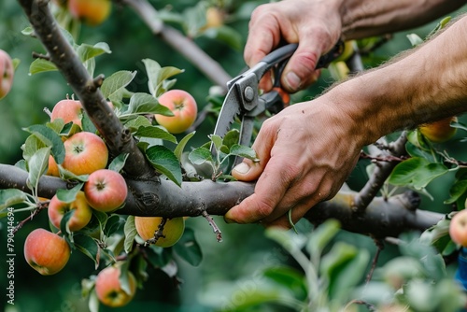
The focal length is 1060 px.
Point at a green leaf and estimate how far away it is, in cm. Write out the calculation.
Position in the image: (416, 173)
Edges: (389, 177), (446, 168)
Apparent size = √((446 - 389)² + (177 - 168)²) = 58 px
Physical size ≈ 5.9 cm
Depth = focal length · physical size / apparent size = 1060 · 5.9 / 58 = 107.8 cm
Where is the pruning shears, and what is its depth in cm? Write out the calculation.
Position in the image: (250, 95)
Edges: (210, 148), (341, 41)
Apparent size = √((341 - 210)² + (148 - 41)²) = 169 px
Physical size ≈ 16.9 cm
Depth = focal length · physical size / apparent size = 1060 · 16.9 / 169 = 106.0 cm
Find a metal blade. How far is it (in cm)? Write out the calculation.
Position in the image: (227, 115)
Edges: (212, 153), (235, 91)
Apparent size = √((235 - 212)² + (153 - 91)²) = 66 px
Physical size ≈ 6.5 cm
Depth = focal length · physical size / apparent size = 1060 · 6.5 / 66 = 104.4 cm
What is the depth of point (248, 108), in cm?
105.6
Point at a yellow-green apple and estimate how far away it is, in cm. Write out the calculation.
Position in the image: (167, 231)
Edges: (135, 226), (182, 232)
Apparent size = √((182 - 135)² + (232 - 226)²) = 47 px
Physical size ≈ 4.3 cm
Depth = focal length · physical size / apparent size = 1060 · 4.3 / 47 = 97.0 cm
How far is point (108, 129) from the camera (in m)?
0.86
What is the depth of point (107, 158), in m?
0.90
